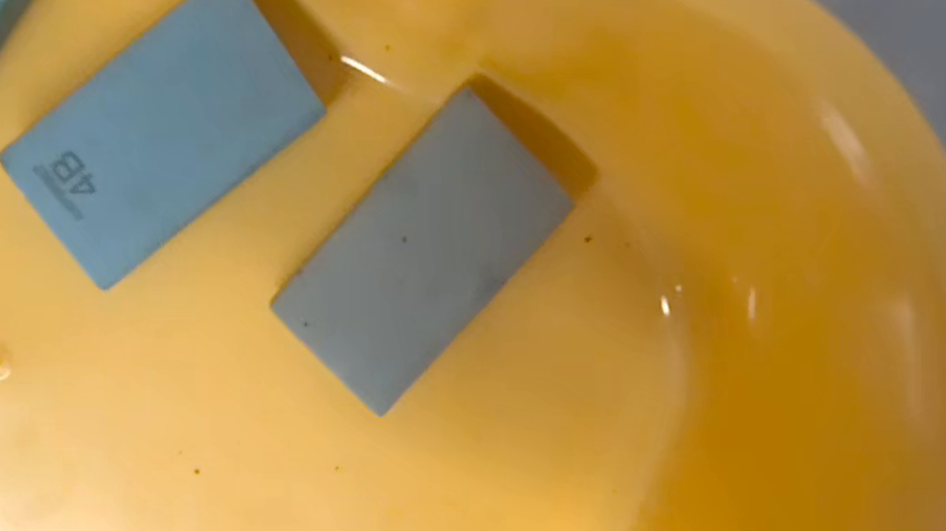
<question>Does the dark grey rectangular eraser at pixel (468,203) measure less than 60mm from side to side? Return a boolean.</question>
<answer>true</answer>
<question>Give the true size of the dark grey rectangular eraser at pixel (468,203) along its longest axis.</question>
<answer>Around 44mm long.</answer>
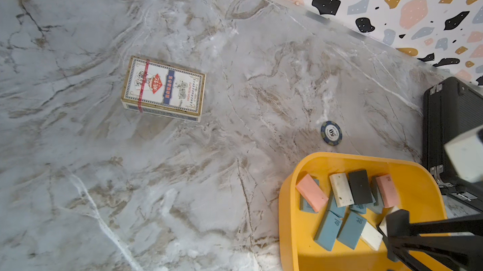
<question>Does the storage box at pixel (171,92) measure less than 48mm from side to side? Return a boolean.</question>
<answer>false</answer>
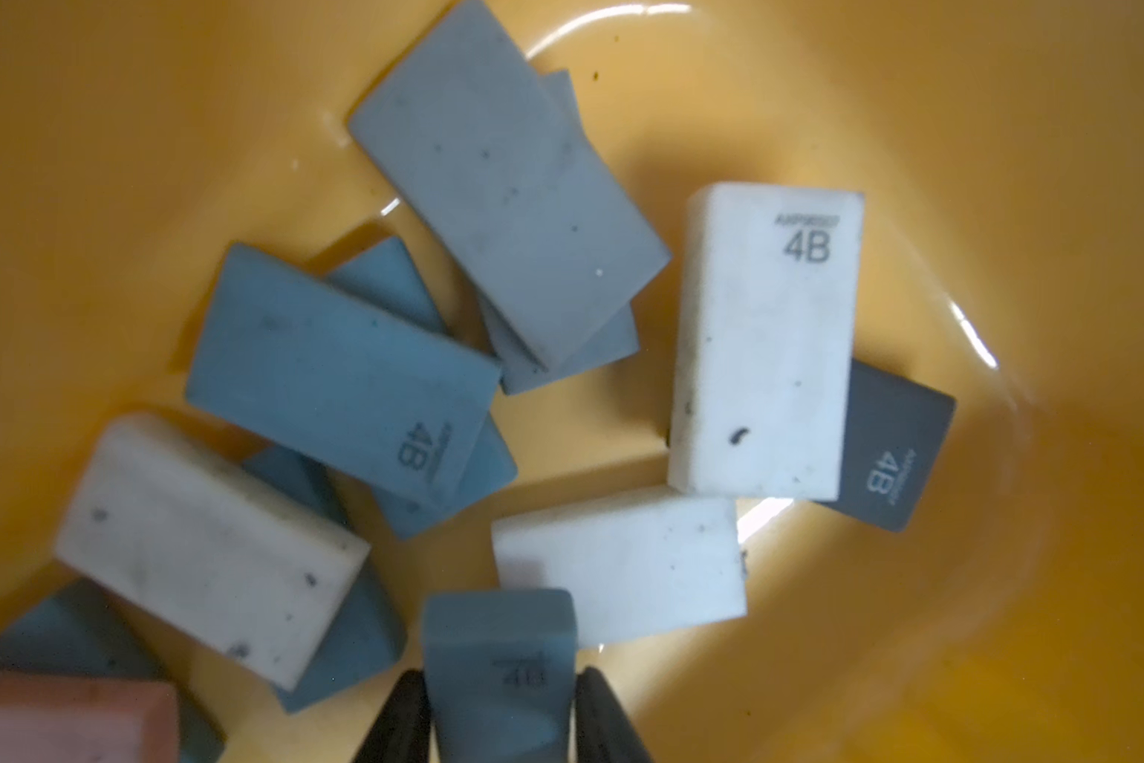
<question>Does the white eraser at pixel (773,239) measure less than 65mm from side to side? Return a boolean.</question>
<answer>true</answer>
